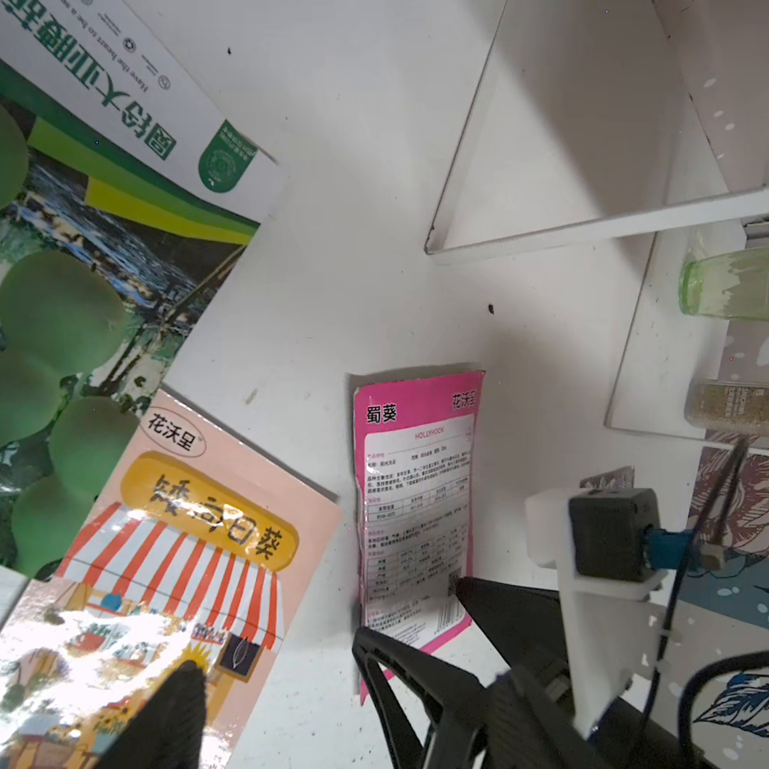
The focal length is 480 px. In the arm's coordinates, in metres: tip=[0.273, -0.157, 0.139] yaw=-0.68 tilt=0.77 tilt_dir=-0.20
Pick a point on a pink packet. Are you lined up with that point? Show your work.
Pink packet: pixel (412, 418)
Where the gripper would land if lowered vertically: (141, 516)
Offset right in the image ≈ 0.152 m
Offset up in the image ≈ 0.023 m
Image right, in the arm's axes = (cos(yaw), sin(yaw)) = (cos(-0.68), sin(-0.68)) = (0.778, -0.629)
Image up, in the arm's axes = (-sin(yaw), cos(yaw)) = (0.629, 0.778)
Move = offset right * image right + offset up * image up = 0.152 * (0.778, -0.629) + 0.023 * (0.629, 0.778) = (0.133, -0.078) m
Goal = tip + move = (0.273, -0.157) + (0.133, -0.078) = (0.406, -0.235) m
Length of the move = sqrt(0.133^2 + (-0.078)^2) = 0.154 m
Lined up (within 0.02 m)? 0.154 >= 0.02, so no
